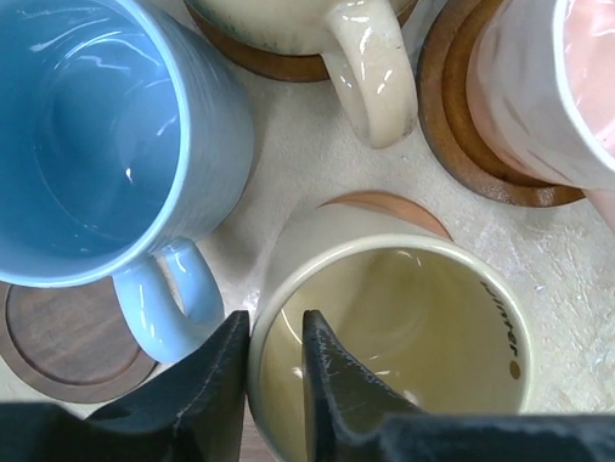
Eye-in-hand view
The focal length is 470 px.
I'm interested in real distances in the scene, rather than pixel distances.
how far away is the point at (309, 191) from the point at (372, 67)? about 94 mm
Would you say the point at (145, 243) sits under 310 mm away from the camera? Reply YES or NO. YES
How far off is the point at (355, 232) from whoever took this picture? about 131 mm
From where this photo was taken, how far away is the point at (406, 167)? about 222 mm
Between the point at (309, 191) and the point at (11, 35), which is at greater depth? the point at (309, 191)
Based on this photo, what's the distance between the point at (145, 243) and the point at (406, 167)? about 132 mm
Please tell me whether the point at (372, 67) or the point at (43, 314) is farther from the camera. the point at (43, 314)
